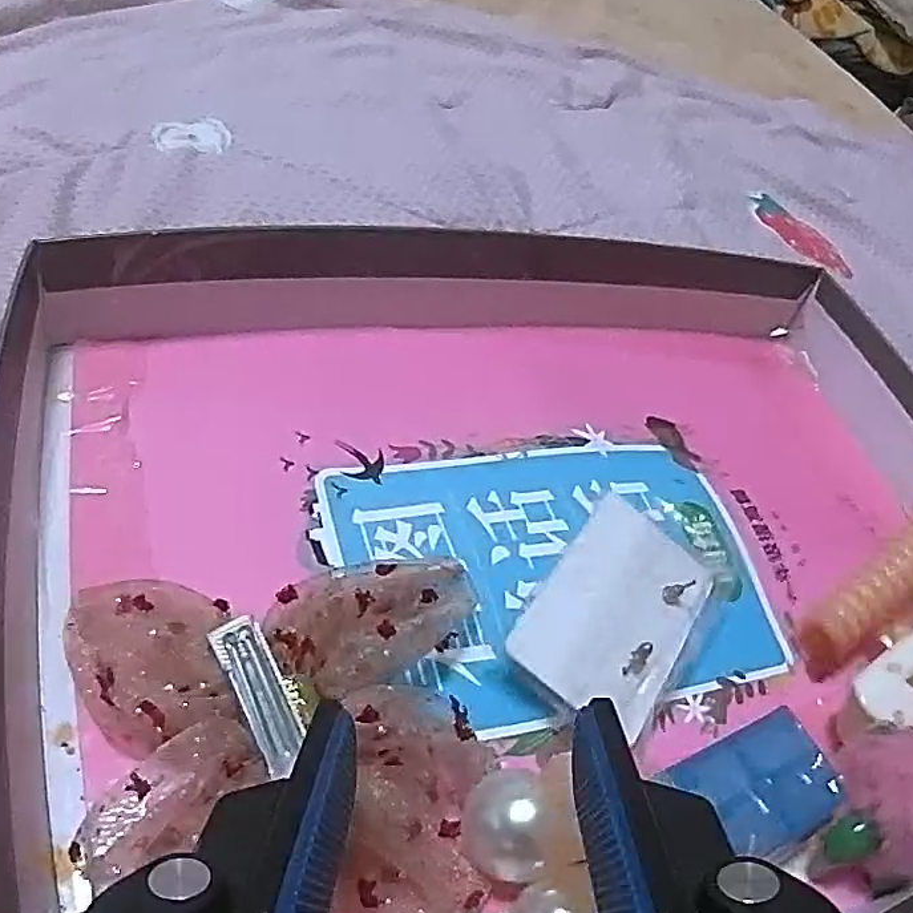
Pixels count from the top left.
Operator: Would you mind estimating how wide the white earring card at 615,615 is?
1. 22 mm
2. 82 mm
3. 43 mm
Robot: 3. 43 mm
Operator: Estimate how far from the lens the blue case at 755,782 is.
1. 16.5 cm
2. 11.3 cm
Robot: 1. 16.5 cm
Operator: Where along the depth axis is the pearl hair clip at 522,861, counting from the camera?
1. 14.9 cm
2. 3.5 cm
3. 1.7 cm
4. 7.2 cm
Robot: 1. 14.9 cm
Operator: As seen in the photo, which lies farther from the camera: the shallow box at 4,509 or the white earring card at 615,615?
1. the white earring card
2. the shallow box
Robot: 1. the white earring card
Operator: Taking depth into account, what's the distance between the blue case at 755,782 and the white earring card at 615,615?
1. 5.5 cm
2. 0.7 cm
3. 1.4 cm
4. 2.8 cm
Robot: 1. 5.5 cm
